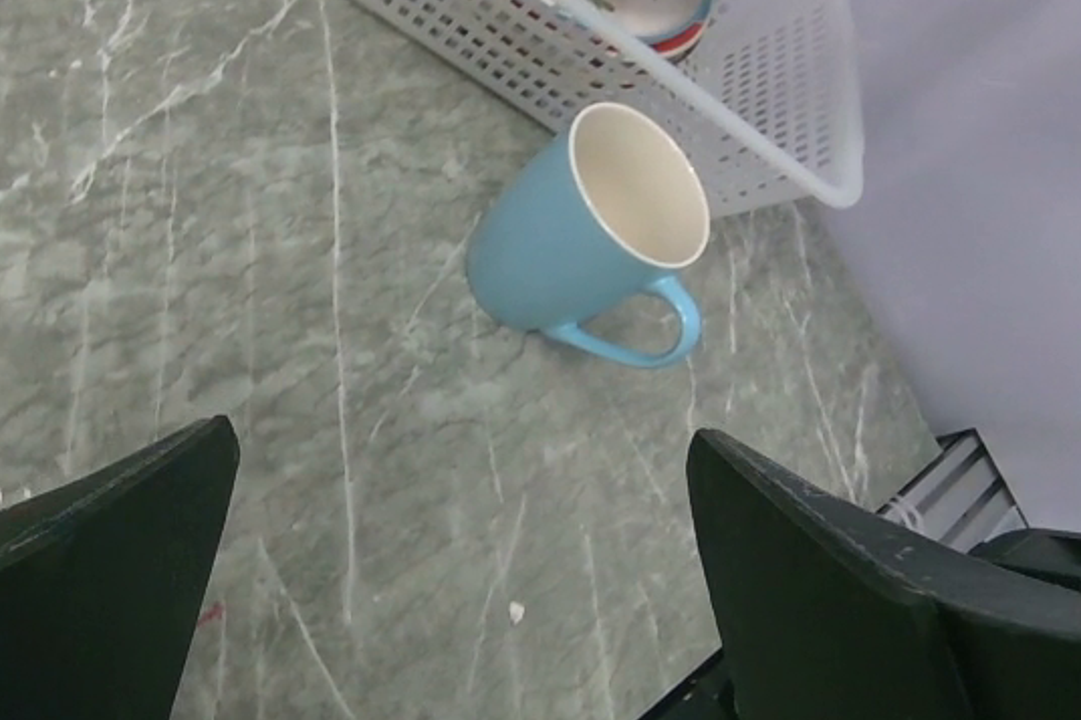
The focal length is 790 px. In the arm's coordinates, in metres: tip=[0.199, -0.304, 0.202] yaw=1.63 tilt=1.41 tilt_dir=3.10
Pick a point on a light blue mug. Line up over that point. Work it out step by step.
Light blue mug: at (539, 253)
Spot straight below the gripper: (186, 597)
Offset right in the picture ≈ 0.106 m
Offset up in the picture ≈ 0.153 m
Picture right, in the arm's axes = (cos(yaw), sin(yaw)) = (cos(1.63), sin(1.63)) = (-0.059, 0.998)
Picture up, in the arm's axes = (-sin(yaw), cos(yaw)) = (-0.998, -0.059)
Move = offset right * picture right + offset up * picture up = 0.106 * (-0.059, 0.998) + 0.153 * (-0.998, -0.059) = (-0.159, 0.097) m
New position = tip + move = (0.199, -0.304) + (-0.159, 0.097) = (0.040, -0.207) m
Distance to move = sqrt((-0.159)^2 + 0.097^2) = 0.186 m
Lined up to begin with (within 0.02 m)? 0.186 >= 0.02, so no
